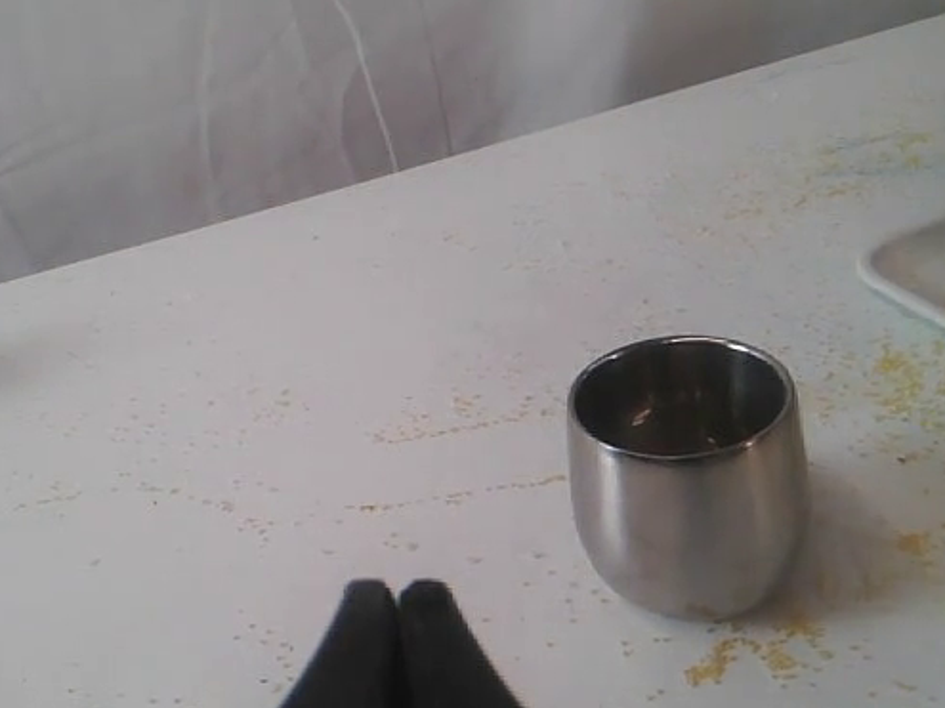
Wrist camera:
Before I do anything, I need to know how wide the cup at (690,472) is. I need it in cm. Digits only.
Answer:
7.1
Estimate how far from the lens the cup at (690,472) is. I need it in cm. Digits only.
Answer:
27.2
